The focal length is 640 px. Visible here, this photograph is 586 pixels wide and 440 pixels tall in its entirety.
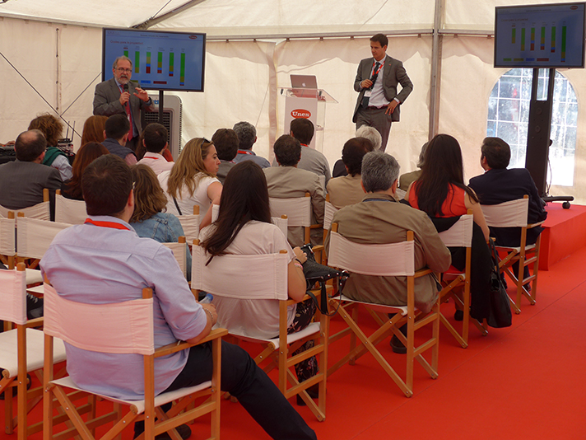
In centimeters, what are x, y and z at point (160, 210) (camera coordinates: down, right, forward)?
(-4, -59, 284)

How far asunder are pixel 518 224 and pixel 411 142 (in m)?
4.27

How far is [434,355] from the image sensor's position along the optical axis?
3.36 meters

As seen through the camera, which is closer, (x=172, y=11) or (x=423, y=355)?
(x=423, y=355)

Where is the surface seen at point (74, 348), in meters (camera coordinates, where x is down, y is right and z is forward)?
(0.40, -0.69, 2.01)

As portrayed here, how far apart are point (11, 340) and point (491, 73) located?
22.7 ft

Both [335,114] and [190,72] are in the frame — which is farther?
[335,114]

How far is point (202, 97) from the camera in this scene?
9750 millimetres

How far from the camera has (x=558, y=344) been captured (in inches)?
153

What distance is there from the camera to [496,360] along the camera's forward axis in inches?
143

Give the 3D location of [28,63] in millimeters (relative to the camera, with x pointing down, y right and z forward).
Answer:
(-2015, -3400, 8203)

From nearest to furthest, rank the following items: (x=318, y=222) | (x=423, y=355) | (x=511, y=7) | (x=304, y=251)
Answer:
(x=304, y=251), (x=423, y=355), (x=318, y=222), (x=511, y=7)

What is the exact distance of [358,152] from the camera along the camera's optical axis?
4047mm

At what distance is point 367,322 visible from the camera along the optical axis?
13.8 feet

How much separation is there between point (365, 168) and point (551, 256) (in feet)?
10.9

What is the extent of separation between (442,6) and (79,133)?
517 centimetres

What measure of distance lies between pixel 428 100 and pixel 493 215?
4176 mm

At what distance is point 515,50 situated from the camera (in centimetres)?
653

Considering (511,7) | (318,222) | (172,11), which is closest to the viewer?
(318,222)

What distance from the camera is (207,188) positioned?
386cm

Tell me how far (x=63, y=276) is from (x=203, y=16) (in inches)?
318

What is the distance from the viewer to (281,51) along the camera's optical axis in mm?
9125

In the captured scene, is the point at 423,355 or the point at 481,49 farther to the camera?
the point at 481,49
